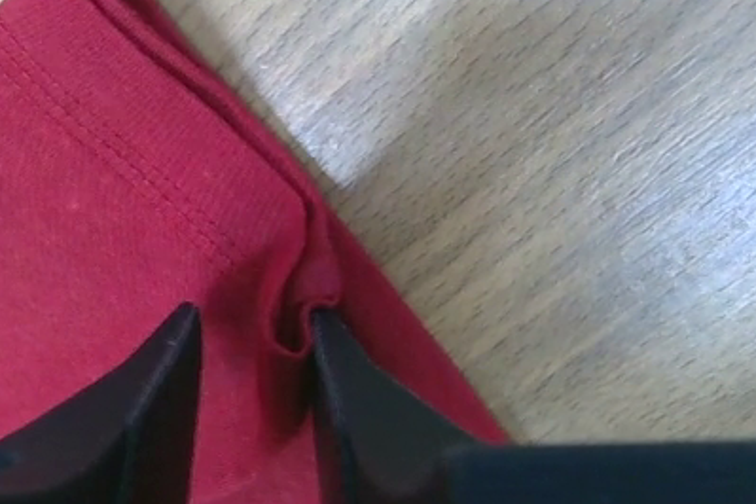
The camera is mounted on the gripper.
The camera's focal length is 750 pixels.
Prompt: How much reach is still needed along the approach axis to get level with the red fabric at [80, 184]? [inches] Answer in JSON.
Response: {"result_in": 1.0}

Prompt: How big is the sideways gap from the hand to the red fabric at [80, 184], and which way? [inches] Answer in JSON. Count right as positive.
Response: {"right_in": -1.4}

